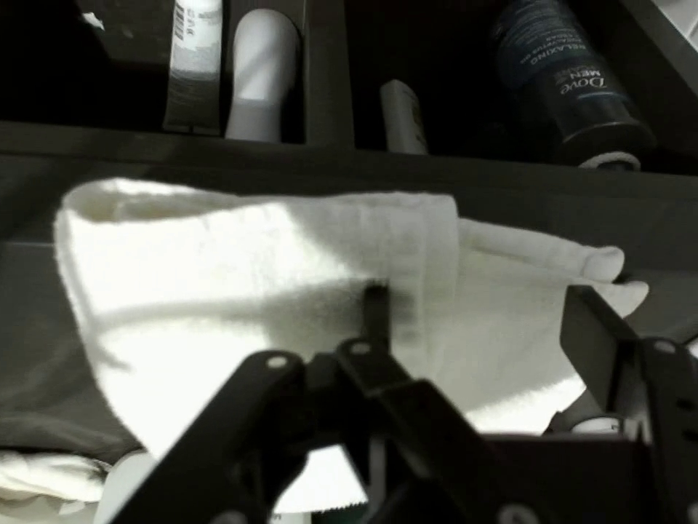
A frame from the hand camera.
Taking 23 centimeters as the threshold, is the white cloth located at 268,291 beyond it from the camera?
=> no
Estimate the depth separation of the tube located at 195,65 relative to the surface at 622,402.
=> about 28.0 centimeters
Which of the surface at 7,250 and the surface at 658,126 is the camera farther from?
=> the surface at 658,126
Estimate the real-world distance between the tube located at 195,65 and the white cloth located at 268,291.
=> about 31.7 centimeters
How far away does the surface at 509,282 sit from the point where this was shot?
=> about 16.3 centimeters
